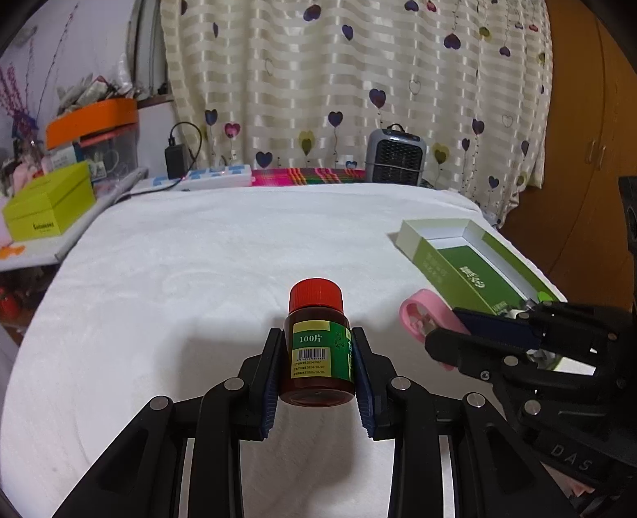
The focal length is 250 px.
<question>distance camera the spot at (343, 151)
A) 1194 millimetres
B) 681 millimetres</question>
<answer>B</answer>
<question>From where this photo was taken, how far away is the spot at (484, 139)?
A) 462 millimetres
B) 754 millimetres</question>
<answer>B</answer>
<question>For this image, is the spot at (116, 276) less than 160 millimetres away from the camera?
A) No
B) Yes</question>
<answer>A</answer>
